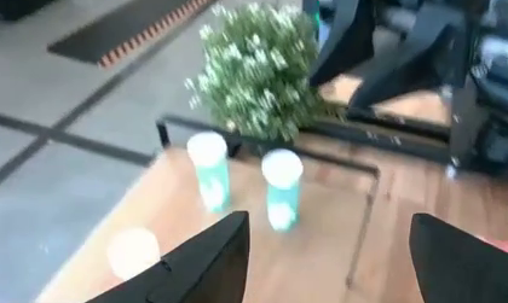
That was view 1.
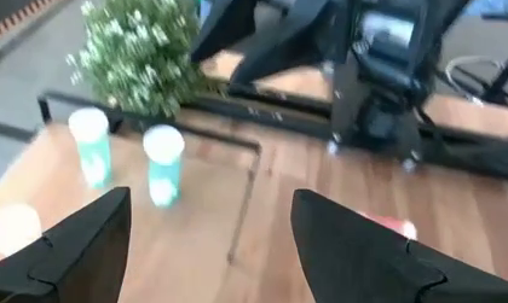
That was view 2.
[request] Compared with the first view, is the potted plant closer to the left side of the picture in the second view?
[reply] Yes
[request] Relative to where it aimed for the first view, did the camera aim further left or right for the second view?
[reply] Right
